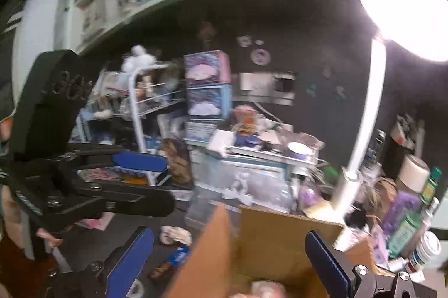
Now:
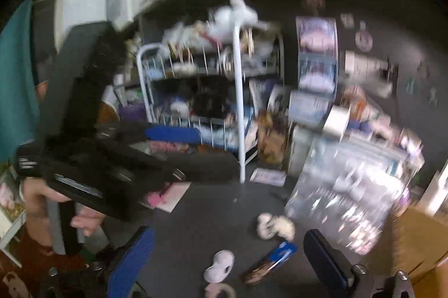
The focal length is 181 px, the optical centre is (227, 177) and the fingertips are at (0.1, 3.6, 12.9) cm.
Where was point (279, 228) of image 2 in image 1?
[174, 234]
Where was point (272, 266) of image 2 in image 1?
[170, 264]
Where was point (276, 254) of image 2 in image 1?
[173, 255]
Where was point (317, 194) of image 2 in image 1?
[209, 204]
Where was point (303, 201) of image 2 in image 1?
[198, 211]
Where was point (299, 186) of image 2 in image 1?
[194, 199]
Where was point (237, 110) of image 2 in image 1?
[139, 144]
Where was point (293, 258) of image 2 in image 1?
[190, 257]
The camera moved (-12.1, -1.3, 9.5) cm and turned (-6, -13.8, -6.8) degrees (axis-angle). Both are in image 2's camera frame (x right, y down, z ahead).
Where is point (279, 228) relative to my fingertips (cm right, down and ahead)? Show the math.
Match in image 1: (174, 234)
Lens distortion: too large to triangulate
Depth by eye ≈ 29.3 cm
Right of the camera ≈ 8.9 cm
Down from the camera ≈ 8.7 cm
From the fingertips = (right, down, depth) - fingertips = (8.9, 8.7, 29.3) - (0.1, 3.6, 12.9) = (8.8, 5.1, 16.4) cm
If I closed now, would that point be between the fingertips? no
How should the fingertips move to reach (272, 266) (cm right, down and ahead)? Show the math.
Match in image 1: (170, 264)
Lens distortion: too large to triangulate
Depth by eye ≈ 25.1 cm
Right of the camera ≈ 7.1 cm
Down from the camera ≈ 13.9 cm
From the fingertips = (right, down, depth) - fingertips = (7.1, 13.9, 25.1) - (0.1, 3.6, 12.9) = (7.0, 10.3, 12.2) cm
If I closed now, would that point be between the fingertips? no
